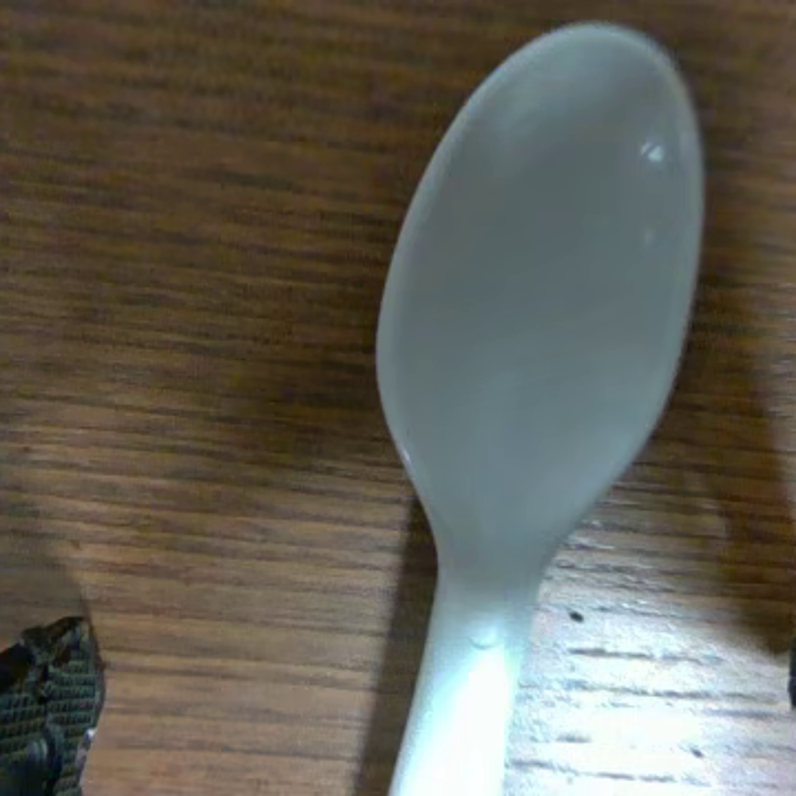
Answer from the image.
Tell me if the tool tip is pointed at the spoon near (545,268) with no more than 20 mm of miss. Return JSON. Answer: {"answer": false}
